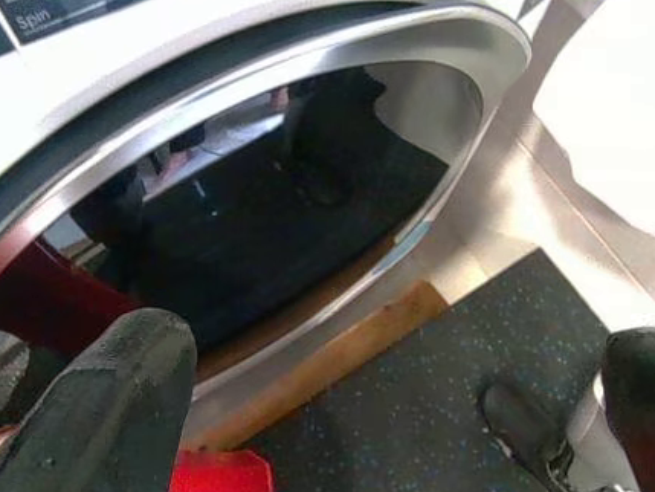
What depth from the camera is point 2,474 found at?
6.0 cm

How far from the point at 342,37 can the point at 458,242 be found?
696 mm

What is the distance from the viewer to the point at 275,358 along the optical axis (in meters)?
0.773

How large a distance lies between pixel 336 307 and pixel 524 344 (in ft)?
0.801

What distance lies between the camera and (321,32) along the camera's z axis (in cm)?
25.9

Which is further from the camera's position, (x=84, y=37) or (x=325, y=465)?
(x=325, y=465)

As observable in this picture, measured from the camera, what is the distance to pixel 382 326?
83.5 centimetres

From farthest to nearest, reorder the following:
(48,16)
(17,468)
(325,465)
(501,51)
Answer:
(325,465), (501,51), (48,16), (17,468)

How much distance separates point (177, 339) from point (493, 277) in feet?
2.502

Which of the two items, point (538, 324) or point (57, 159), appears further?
point (538, 324)

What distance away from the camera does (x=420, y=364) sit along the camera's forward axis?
751 millimetres

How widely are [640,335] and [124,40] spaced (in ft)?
0.610

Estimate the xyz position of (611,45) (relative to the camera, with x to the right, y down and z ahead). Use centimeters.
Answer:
(19.8, -14.0, 43.5)

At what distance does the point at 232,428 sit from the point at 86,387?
71.2 cm

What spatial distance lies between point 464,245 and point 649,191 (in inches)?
18.23

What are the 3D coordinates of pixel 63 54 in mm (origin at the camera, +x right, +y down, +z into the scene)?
(-85, -61, 204)

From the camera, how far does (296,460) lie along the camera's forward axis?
697 millimetres

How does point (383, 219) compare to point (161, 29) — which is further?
point (383, 219)

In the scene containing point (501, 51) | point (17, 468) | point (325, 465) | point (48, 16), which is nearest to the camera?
point (17, 468)

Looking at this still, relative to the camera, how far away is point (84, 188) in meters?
0.238

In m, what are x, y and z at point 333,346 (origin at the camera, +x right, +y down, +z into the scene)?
(0.007, 0.130, 0.796)

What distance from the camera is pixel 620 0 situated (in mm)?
416

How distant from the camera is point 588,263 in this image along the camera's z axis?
2.571ft
